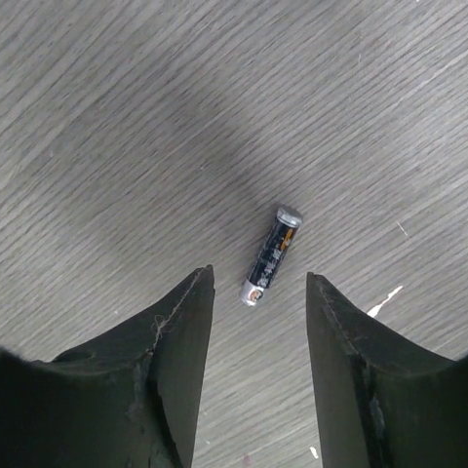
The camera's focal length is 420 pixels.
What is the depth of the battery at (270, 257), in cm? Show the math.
Actual size ≈ 4.2 cm
Opposite edges: (249, 304), (292, 209)
Apparent size = √((292 − 249)² + (304 − 209)²) = 104 px
Depth = focal length × actual size ÷ apparent size = 420 × 4.2 ÷ 104 = 17.0 cm
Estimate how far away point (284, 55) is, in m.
0.14
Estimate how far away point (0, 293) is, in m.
0.18
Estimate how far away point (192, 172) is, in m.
0.16
